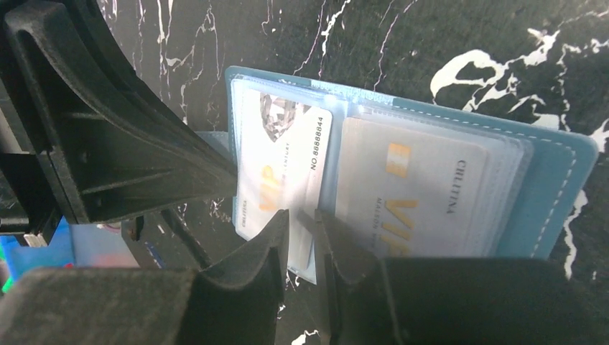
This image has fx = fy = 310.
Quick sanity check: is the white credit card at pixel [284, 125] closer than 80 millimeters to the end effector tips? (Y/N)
Y

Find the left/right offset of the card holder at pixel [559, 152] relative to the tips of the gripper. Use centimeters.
Close to 7.4 centimeters to the right.

